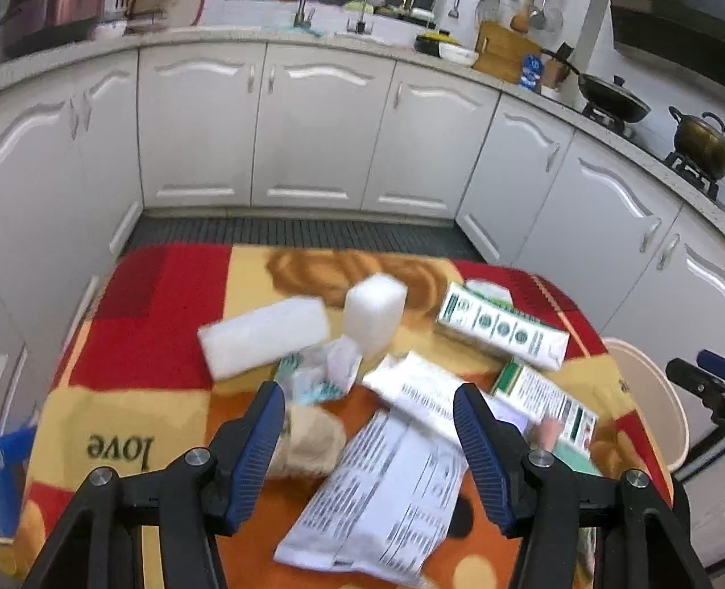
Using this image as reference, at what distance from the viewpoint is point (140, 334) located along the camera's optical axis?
0.831ft

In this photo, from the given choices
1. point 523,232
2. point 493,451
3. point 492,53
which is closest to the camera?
point 493,451

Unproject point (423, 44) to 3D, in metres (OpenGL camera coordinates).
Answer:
(0.276, 1.161, -1.300)

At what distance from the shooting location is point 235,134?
1124mm

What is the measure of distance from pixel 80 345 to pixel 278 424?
0.806ft

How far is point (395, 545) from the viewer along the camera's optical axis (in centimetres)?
14.9

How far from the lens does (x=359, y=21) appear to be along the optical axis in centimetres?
126.6

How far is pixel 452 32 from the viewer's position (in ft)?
4.669

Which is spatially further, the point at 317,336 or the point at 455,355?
the point at 455,355

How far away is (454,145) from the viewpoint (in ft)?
4.424

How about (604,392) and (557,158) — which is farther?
(557,158)

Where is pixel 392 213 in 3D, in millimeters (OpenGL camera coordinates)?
(133, 361, -1529)

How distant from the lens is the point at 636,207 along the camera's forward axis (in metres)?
0.706

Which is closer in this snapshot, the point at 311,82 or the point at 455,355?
the point at 455,355

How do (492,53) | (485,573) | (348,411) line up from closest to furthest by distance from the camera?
(485,573), (348,411), (492,53)

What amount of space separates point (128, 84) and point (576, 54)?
193.4cm

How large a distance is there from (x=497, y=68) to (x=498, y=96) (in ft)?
0.871

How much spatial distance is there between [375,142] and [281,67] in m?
0.470

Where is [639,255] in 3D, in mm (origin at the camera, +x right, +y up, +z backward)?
(732, 111, -712)

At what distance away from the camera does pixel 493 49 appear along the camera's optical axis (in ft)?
4.142

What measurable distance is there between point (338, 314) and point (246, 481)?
248 mm

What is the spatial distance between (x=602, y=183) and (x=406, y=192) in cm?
84.3

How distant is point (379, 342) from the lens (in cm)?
27.9
